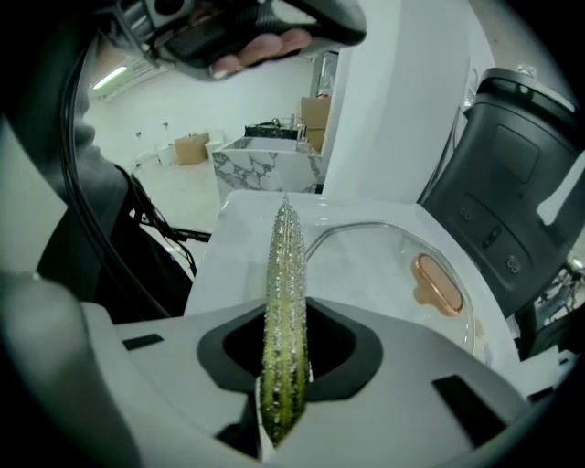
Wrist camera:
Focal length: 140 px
The photo places the lid seen at (384,257) at a depth of 19.9 centimeters.
The camera's distance to pixel (289,126) is greater than its distance to the sponge seen at (284,303) by 118.2 centimeters.
Measured in 3D, the distance from the sponge seen at (284,303) to pixel (296,159) is 57.5 centimeters.
Pixel (396,228) lies at roughly 23.4 centimeters from the camera.
When pixel (204,276) and pixel (296,159) are compared by camera distance, the farther is pixel (296,159).
Between pixel (239,127) and the lid seen at (384,257), the distance is 396.3 centimeters.
